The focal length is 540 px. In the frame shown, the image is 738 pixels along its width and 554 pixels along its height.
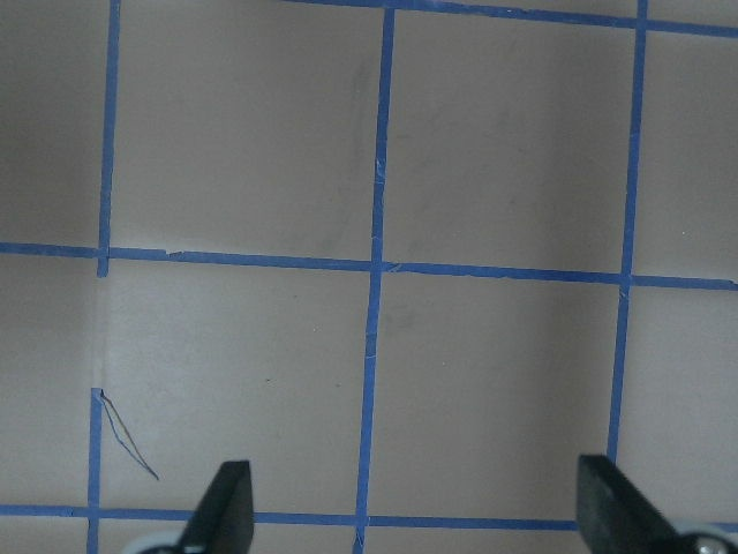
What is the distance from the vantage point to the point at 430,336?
1.644 ft

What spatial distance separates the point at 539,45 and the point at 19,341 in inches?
21.44

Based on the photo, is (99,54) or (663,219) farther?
(663,219)

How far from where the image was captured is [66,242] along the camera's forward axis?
1.573 feet

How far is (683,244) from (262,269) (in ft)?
1.305

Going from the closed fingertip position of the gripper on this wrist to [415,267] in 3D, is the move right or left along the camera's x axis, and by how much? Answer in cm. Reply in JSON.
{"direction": "right", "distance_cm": 2.9}

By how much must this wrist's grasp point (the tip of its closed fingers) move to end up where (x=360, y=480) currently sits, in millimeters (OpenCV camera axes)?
(-22, 133, 343)

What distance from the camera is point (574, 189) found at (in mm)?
502

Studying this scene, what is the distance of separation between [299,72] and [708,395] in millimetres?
494

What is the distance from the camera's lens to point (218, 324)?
49.0 centimetres

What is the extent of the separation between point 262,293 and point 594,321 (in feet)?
1.026

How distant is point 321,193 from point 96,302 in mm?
225

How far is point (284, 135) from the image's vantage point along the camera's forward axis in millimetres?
486

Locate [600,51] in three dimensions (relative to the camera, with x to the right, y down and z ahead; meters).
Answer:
(0.213, -0.210, 0.497)

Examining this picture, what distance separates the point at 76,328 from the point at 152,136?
186mm

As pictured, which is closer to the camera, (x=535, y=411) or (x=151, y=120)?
(x=151, y=120)

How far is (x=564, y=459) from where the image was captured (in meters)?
0.513

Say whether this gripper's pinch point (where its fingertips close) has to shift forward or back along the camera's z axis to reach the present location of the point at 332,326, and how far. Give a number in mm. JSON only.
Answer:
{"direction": "forward", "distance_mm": 335}

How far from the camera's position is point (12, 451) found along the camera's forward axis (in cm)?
48.5

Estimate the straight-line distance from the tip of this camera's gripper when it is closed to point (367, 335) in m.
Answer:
0.338

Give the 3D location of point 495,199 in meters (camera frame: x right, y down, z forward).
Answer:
(0.115, -0.072, 0.498)

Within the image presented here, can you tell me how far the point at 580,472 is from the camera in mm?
142

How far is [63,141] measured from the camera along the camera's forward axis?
0.475m

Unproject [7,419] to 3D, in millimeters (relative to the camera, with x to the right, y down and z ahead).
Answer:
(-330, 129, 484)
